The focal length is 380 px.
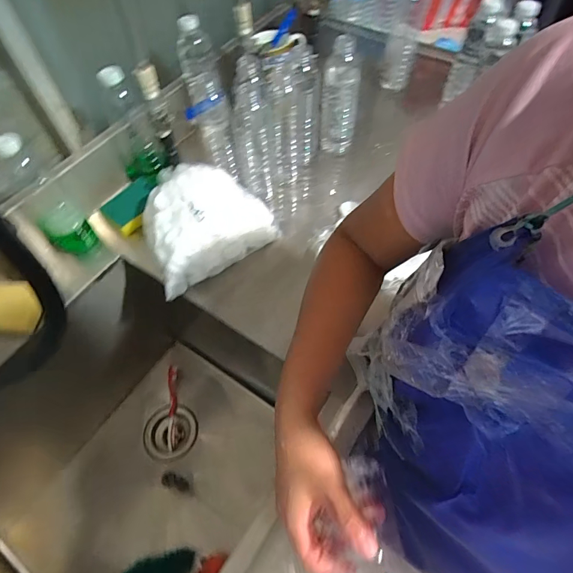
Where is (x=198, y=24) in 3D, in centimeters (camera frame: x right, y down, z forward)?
(-15.2, -45.3, 66.7)

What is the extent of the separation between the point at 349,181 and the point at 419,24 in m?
0.66

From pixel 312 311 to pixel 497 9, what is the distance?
0.70 metres

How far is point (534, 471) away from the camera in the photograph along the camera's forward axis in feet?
0.77

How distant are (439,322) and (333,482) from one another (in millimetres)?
152

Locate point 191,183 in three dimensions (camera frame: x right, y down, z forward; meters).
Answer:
(-0.153, -0.166, 0.620)

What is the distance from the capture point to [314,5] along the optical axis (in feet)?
2.79

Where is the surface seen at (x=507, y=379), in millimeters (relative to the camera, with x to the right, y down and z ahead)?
(127, 53, 221)

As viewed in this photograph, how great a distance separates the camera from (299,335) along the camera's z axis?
0.38m

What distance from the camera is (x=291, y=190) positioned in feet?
2.46

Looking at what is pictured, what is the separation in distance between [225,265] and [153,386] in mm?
454

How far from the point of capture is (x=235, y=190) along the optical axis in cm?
66.3

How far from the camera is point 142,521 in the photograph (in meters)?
0.88

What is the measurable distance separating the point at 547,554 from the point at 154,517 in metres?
0.89

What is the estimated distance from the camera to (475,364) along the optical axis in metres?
0.23

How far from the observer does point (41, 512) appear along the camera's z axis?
2.606ft

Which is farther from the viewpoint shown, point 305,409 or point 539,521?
point 305,409

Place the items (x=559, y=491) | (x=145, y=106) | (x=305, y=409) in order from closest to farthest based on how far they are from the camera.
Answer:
1. (x=559, y=491)
2. (x=305, y=409)
3. (x=145, y=106)

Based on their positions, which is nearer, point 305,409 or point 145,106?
point 305,409

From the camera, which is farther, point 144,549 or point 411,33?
point 411,33

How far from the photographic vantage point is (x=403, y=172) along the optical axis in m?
0.33

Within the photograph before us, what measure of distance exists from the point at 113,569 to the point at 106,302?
0.60m

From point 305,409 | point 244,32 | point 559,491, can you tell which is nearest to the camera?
point 559,491
